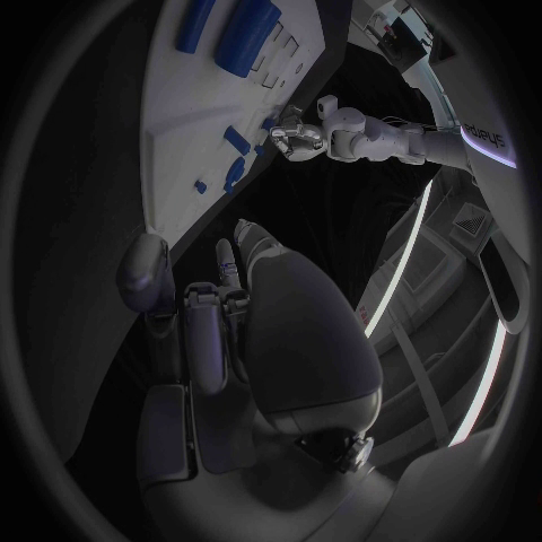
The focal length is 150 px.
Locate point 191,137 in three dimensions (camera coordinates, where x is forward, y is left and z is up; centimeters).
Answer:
(11.8, 7.5, 10.6)

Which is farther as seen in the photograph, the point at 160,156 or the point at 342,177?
the point at 342,177

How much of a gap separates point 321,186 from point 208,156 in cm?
76.0

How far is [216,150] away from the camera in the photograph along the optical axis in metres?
0.178

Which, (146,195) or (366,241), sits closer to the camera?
(146,195)

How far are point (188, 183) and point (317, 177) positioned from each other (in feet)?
2.584

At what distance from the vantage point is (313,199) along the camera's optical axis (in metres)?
0.790

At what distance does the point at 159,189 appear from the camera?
0.124 meters

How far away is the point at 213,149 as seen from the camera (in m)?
0.171

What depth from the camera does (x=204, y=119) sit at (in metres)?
0.117

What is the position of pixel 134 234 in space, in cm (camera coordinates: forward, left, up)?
(14.5, 16.4, 3.6)

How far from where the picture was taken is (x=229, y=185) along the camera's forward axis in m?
0.345

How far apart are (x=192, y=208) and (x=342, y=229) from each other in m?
0.849

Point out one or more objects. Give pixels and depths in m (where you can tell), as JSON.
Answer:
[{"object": "cylinder", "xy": [248, 34]}, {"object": "board", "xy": [181, 125], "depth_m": 0.097}]

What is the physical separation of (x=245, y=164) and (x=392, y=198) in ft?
4.029

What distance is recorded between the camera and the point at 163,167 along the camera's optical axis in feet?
0.360

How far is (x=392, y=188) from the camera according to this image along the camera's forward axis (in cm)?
91.0

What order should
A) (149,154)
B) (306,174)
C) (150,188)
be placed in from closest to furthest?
(149,154), (150,188), (306,174)
